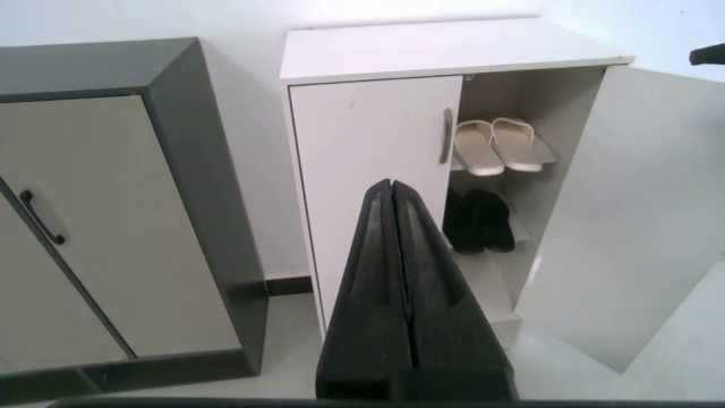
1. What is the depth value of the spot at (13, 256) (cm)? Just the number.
66.8
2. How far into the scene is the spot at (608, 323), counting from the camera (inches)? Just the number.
31.6
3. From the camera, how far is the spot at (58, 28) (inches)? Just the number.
28.2
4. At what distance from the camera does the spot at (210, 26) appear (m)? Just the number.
0.744
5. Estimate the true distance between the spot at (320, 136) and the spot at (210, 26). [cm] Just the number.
38.1
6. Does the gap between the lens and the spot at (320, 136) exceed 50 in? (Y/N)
N
